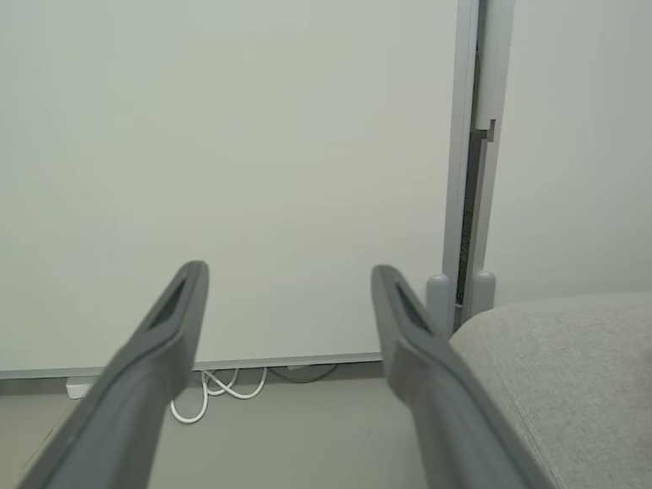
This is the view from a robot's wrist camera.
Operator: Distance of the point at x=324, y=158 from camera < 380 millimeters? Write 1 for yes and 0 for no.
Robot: 0
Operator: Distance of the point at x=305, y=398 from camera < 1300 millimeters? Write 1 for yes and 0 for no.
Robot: 1
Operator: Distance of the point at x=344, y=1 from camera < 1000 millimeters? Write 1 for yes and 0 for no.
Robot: 1
